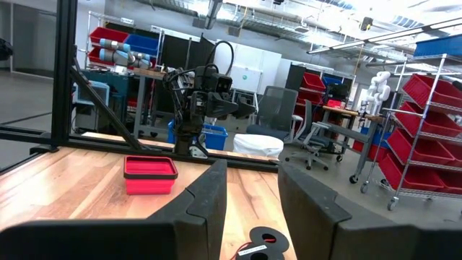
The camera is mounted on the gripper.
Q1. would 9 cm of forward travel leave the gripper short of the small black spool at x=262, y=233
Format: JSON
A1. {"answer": true}

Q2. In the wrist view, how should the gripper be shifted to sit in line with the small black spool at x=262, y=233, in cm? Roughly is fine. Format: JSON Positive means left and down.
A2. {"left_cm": -4, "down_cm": 25}

